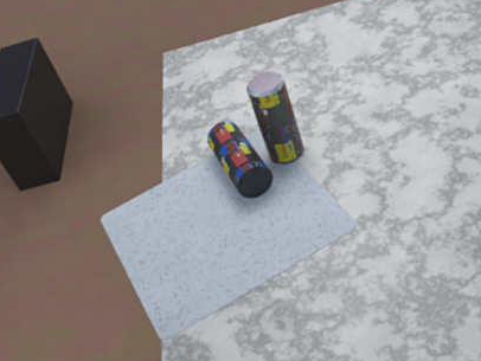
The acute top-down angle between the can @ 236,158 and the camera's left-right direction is 68 deg.
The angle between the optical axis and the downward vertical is 49 deg.
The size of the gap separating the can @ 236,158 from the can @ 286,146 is 0.6in.
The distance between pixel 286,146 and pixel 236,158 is 2.9in.
